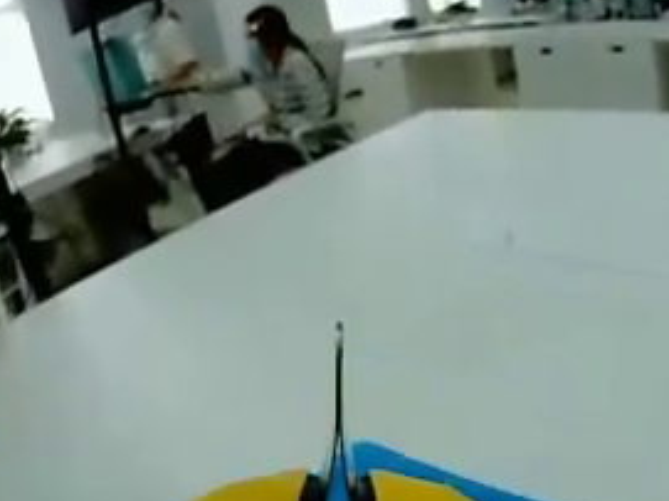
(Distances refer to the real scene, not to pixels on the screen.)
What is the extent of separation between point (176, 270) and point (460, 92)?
3207mm

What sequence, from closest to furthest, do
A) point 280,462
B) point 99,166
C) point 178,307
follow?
1. point 280,462
2. point 178,307
3. point 99,166

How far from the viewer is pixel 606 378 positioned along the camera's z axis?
0.314m

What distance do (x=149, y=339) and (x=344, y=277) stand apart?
20.9 centimetres

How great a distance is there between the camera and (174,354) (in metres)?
0.464

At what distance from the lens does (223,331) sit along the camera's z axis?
19.09 inches

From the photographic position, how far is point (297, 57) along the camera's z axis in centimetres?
212.6

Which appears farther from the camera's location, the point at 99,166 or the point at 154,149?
the point at 154,149

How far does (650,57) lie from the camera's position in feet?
6.679

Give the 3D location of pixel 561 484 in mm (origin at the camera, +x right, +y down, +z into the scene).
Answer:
(126, 133, 252)

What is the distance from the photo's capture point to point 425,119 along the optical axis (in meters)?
1.132

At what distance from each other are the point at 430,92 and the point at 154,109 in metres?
1.860

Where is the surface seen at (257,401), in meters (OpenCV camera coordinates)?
(-0.058, 0.115, 0.384)

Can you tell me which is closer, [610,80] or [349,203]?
[349,203]

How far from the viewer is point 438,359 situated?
384 millimetres

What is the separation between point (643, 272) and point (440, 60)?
3.142 metres

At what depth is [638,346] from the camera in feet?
1.090

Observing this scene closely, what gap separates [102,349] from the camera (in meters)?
0.499

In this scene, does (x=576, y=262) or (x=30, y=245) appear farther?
(x=30, y=245)

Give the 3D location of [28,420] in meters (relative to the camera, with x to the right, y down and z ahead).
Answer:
(-0.277, 0.159, 0.399)

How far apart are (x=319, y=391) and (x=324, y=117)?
6.397 feet

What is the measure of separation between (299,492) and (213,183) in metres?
2.269

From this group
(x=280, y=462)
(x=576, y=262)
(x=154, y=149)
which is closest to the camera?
(x=280, y=462)
